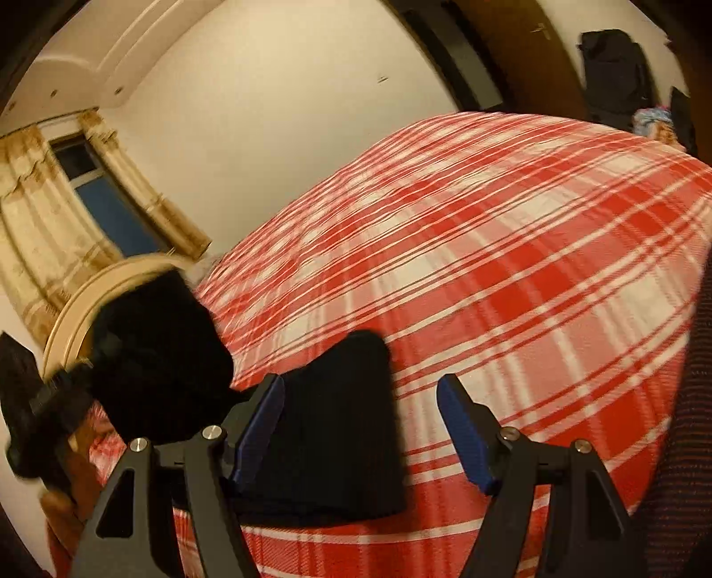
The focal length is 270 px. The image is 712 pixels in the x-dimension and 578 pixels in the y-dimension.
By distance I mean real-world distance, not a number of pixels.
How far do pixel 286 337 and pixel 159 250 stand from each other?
6.434 ft

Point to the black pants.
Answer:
(343, 436)

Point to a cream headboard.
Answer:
(89,303)

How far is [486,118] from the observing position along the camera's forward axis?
649 millimetres

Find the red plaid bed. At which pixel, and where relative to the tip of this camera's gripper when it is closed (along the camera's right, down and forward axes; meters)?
[512,267], offset (0.138, -0.071, 0.089)

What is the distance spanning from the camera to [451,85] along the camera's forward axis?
5.676 ft

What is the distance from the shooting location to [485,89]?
2.736 meters

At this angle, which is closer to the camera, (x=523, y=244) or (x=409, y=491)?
(x=409, y=491)

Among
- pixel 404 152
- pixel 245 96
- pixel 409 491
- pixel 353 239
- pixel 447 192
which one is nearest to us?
pixel 409 491

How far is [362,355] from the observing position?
0.733 ft

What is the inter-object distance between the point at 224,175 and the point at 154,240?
29.95 inches

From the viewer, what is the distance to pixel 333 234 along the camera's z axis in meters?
0.551

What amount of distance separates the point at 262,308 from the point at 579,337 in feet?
1.662

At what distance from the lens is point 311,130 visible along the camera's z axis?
1837 millimetres

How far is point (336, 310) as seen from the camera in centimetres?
33.5

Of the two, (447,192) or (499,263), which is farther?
(447,192)

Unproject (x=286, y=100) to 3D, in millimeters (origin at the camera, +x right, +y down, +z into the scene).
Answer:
(-574, -1645, 1681)

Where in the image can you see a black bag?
(619, 76)

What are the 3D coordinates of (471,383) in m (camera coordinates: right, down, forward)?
(0.080, 0.054, 0.176)

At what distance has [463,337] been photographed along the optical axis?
0.669ft

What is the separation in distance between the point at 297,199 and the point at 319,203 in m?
0.542
